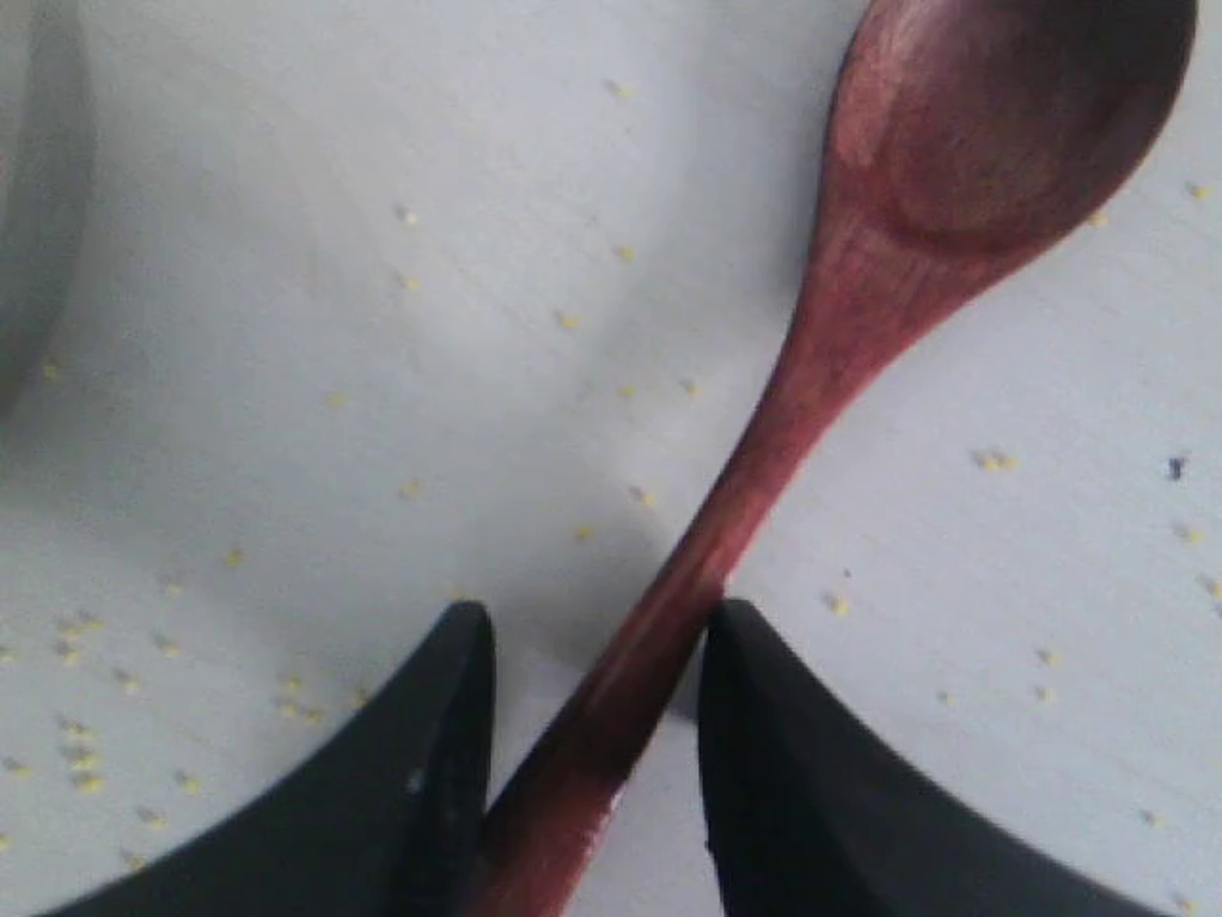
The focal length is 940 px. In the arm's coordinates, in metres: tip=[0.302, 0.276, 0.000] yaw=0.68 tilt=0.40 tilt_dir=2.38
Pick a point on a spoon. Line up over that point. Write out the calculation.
Spoon: at (990, 119)
Spot straight below the gripper: (602, 668)
Offset right in the picture: about 0.046 m
Offset up in the picture: about 0.068 m
Picture right, in the arm's axes = (cos(yaw), sin(yaw)) = (cos(0.68), sin(0.68)) = (0.778, 0.629)
Picture up, in the arm's axes = (-sin(yaw), cos(yaw)) = (-0.629, 0.778)
Move = offset right * picture right + offset up * picture up = 0.046 * (0.778, 0.629) + 0.068 * (-0.629, 0.778) = (-0.007, 0.082) m
Target = tip + move = (0.302, 0.276) + (-0.007, 0.082) = (0.295, 0.358) m
Distance to move = sqrt((-0.007)^2 + 0.082^2) = 0.082 m
Lined up to begin with (within 0.02 m)? 0.082 >= 0.02, so no
